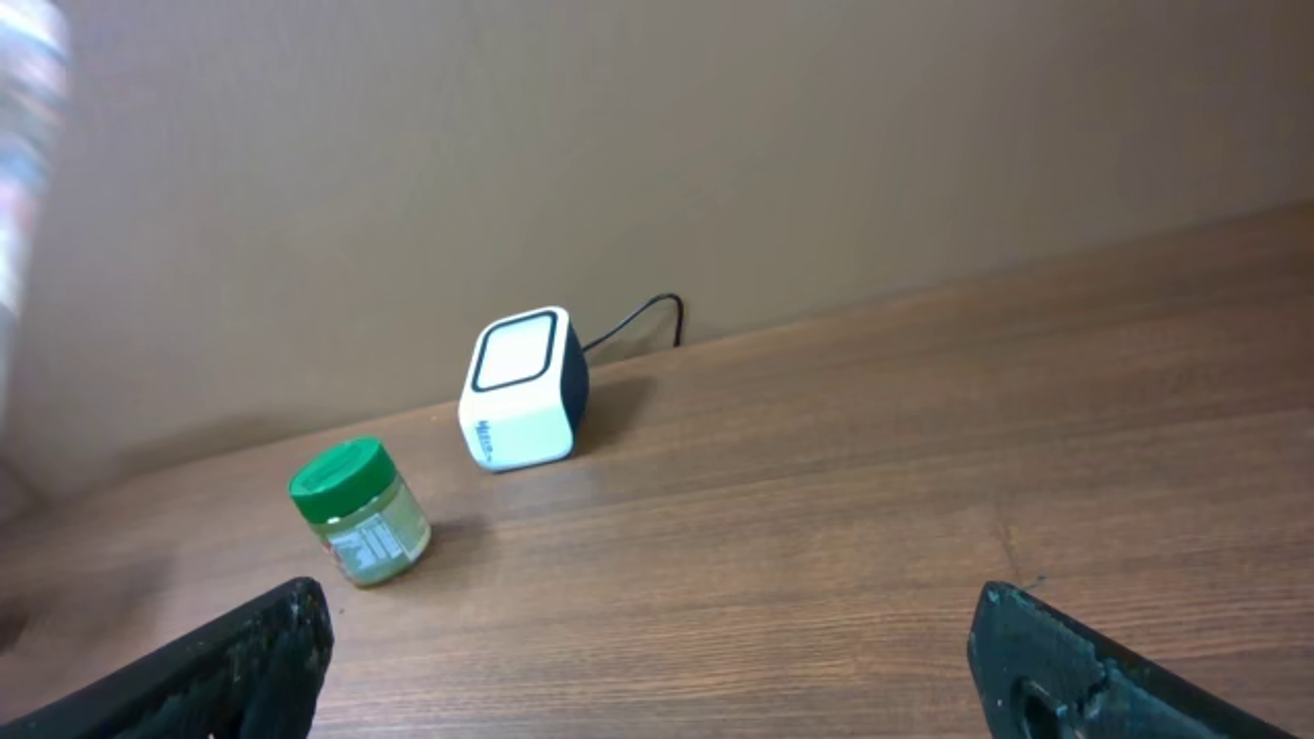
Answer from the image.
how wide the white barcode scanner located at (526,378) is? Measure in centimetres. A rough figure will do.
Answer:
11 cm
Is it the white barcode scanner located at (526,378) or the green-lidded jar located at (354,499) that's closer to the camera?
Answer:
the green-lidded jar
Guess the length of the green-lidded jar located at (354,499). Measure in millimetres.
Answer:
98 mm
